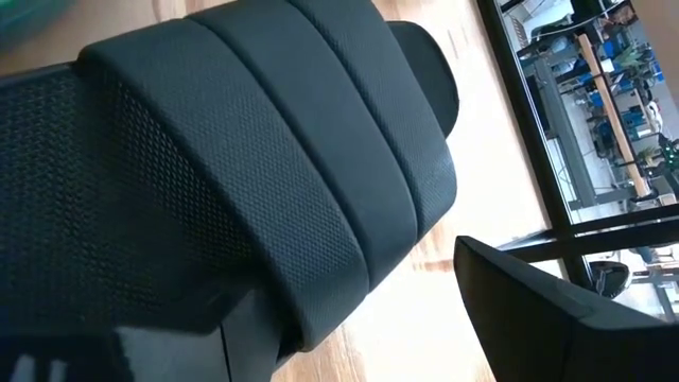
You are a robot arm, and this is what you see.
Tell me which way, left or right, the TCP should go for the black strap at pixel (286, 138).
left
